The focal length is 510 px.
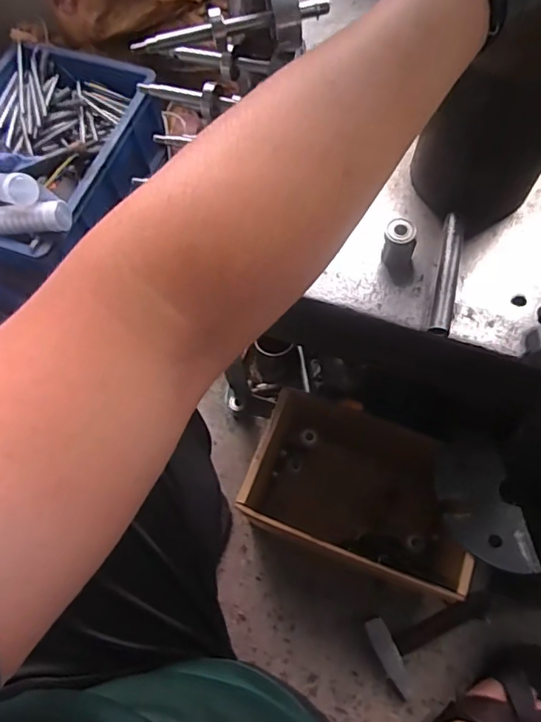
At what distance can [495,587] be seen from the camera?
831 millimetres

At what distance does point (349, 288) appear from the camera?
1.767 feet

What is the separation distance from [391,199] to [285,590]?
62.9 centimetres

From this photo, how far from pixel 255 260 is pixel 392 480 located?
27.02 inches

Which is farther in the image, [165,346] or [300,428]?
[300,428]

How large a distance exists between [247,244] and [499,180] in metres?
0.374

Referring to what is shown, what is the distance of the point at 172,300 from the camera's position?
0.208m

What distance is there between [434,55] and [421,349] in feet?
2.051

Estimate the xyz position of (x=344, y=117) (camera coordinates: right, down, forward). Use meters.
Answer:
(0.034, -0.112, 0.237)

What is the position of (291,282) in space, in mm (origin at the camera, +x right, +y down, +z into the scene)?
(11, -39, 257)

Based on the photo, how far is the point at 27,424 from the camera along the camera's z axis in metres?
0.185

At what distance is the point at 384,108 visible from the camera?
249mm

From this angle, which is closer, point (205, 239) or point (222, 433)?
point (205, 239)

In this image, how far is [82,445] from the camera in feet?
0.633

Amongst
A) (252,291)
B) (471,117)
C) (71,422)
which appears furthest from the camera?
(471,117)

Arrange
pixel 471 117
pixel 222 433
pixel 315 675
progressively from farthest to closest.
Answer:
1. pixel 222 433
2. pixel 315 675
3. pixel 471 117

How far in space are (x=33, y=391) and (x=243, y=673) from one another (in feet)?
1.259

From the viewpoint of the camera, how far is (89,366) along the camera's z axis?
19.5 cm

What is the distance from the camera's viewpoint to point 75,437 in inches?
7.52

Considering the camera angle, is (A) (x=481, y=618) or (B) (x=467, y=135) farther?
(A) (x=481, y=618)

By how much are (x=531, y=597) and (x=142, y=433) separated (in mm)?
833

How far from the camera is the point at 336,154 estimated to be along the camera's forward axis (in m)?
0.236

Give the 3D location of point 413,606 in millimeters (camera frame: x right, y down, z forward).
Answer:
(230, 395, 826)
